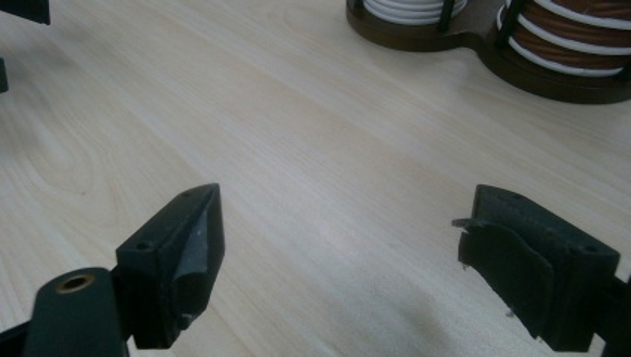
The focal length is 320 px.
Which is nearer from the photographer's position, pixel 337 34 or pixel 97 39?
pixel 337 34

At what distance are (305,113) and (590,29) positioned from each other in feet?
0.499

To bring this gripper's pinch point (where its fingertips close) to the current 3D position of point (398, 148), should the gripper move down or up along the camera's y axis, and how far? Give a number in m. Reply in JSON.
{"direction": "up", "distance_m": 0.023}

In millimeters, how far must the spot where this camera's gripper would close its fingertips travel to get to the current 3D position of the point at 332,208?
44

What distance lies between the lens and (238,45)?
244 mm

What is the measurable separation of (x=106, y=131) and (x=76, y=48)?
0.115 metres

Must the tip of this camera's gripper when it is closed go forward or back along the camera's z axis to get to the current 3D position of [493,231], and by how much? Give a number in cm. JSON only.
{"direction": "back", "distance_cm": 3.0}

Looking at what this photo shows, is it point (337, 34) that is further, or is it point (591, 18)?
point (337, 34)

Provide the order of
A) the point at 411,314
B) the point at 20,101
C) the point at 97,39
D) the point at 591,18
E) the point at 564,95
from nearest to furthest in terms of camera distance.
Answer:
the point at 411,314 → the point at 591,18 → the point at 564,95 → the point at 20,101 → the point at 97,39

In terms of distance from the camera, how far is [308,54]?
23.1cm

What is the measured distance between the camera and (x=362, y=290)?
0.434 feet

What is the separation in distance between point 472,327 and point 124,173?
0.606 ft

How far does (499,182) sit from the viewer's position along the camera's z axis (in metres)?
0.158

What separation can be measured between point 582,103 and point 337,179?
0.149m

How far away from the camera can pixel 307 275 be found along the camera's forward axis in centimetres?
13.8

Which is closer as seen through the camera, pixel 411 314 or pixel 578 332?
pixel 578 332

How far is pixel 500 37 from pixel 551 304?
184 mm

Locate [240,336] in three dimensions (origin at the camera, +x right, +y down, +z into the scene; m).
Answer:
(-0.029, 0.062, 0.126)

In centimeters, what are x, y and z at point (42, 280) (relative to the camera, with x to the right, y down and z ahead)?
(-12.3, 4.6, 14.5)

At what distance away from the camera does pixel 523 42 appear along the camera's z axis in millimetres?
187

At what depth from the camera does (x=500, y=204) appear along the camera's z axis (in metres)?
0.082

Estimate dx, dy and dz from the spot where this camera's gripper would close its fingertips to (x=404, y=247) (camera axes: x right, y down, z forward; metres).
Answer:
(0.030, 0.024, 0.029)

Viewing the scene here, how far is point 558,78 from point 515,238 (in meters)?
0.157

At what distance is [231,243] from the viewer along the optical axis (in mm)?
149

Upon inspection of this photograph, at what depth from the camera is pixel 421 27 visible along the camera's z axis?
21.8 cm

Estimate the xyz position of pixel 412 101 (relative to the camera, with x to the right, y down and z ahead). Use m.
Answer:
(0.059, -0.046, 0.195)

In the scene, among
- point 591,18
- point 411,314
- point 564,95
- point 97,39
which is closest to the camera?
point 411,314
